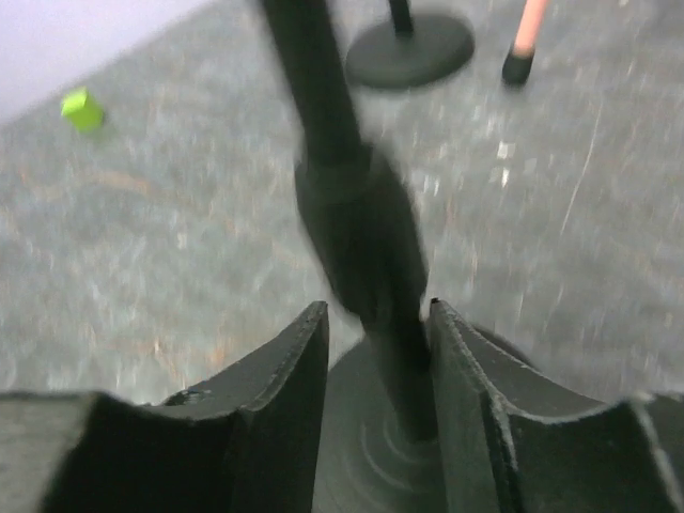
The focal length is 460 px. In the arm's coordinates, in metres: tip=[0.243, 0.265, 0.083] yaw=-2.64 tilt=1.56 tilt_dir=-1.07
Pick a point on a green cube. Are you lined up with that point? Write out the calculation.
Green cube: pixel (81, 111)
Spot straight below the gripper: (419, 402)
Offset right in the image ≈ -0.314 m
Offset up in the image ≈ 0.309 m
Image right, in the arm's axes = (cos(yaw), sin(yaw)) = (cos(-2.64), sin(-2.64)) = (-0.877, -0.481)
Image up, in the arm's axes = (-sin(yaw), cos(yaw)) = (0.481, -0.877)
Move = offset right × image right + offset up × image up = -0.314 × (-0.877, -0.481) + 0.309 × (0.481, -0.877) = (0.424, -0.120) m
New position = tip + move = (0.243, 0.265) + (0.424, -0.120) = (0.667, 0.145) m
Distance to move = √(0.424² + (-0.120)²) = 0.441 m
Lined up (within 0.02 m)? 0.441 ≥ 0.02, so no
